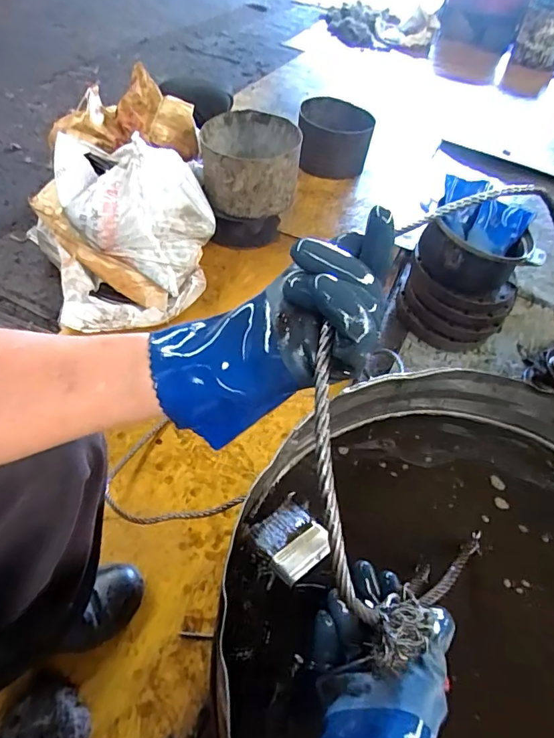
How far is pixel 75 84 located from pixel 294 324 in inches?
81.27

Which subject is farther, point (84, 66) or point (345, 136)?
point (84, 66)

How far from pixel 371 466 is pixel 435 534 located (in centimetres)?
10.6

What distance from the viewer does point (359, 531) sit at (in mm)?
559

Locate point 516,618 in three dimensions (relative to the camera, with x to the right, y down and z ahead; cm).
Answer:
(24.9, 25.9, 50.9)

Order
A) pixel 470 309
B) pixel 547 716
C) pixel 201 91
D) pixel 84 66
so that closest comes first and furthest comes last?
pixel 547 716 < pixel 470 309 < pixel 201 91 < pixel 84 66

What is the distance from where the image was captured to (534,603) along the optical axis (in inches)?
20.65

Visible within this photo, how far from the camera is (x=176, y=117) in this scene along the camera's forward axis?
129.1 centimetres

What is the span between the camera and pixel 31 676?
72.0cm

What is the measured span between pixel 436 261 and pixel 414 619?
867mm

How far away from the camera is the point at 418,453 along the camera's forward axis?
0.637 m

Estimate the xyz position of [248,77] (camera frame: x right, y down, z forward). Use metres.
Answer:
(-0.133, -1.358, 2.168)

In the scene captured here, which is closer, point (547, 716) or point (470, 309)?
point (547, 716)

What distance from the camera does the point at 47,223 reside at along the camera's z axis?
1.130 metres

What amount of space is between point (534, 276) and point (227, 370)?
4.442 ft

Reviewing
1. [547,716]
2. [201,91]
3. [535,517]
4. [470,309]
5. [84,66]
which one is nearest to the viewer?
[547,716]

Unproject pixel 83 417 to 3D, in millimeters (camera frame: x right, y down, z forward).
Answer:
(-134, 33, 329)

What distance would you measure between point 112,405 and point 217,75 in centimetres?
232.9

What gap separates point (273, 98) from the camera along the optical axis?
214.0cm

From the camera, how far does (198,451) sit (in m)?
0.971

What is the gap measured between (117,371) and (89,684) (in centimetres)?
62.8

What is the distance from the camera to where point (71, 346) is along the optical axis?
34.0 centimetres

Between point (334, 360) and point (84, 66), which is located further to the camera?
point (84, 66)
